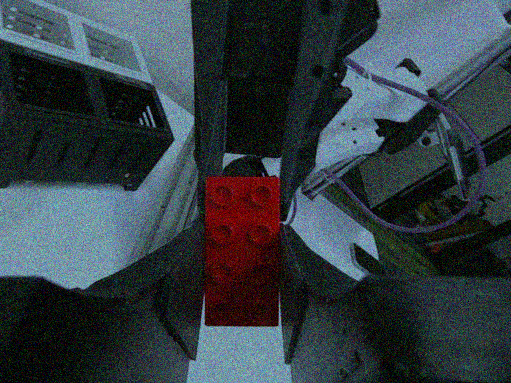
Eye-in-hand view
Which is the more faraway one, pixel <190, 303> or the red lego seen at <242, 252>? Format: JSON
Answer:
{"answer": "red lego seen at <242, 252>"}
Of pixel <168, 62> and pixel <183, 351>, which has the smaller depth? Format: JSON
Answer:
{"answer": "pixel <183, 351>"}
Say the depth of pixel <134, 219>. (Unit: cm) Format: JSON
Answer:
{"answer_cm": 47.2}
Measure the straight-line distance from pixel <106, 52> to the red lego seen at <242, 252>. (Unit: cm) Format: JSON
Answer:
{"answer_cm": 49.2}
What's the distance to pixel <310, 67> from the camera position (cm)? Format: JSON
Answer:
{"answer_cm": 16.7}
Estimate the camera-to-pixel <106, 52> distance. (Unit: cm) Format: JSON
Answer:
{"answer_cm": 48.9}
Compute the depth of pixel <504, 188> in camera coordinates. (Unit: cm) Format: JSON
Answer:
{"answer_cm": 359.4}
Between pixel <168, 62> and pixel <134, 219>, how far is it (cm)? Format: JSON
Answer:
{"answer_cm": 40.1}
